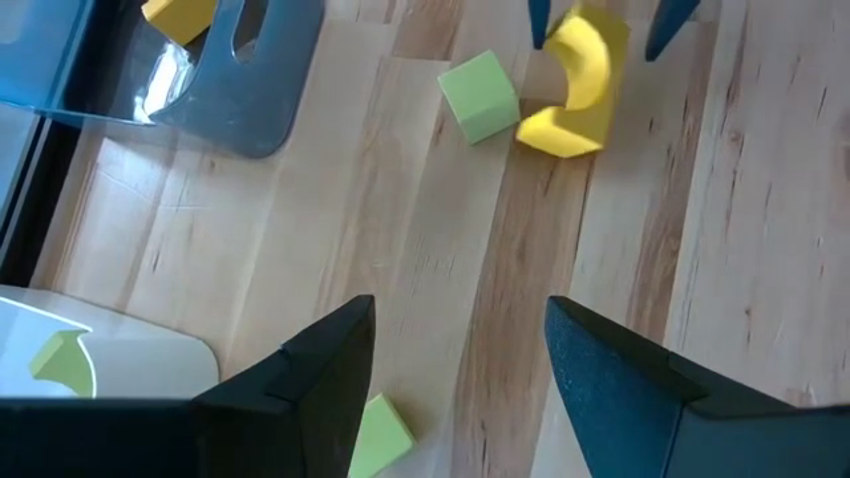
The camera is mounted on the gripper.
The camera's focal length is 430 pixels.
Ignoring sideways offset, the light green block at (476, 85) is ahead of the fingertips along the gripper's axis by 12.7 cm.
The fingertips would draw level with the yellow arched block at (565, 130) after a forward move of 10.0 cm.
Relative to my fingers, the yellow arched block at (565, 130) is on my right.
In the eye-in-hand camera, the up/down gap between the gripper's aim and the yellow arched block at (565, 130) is 3.7 cm up.
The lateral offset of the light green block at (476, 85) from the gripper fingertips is 1.3 cm right.
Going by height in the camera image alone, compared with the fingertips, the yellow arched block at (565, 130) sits higher.
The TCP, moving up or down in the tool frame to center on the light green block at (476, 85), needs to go 5.6 cm up.
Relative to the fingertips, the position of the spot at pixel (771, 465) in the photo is lower.
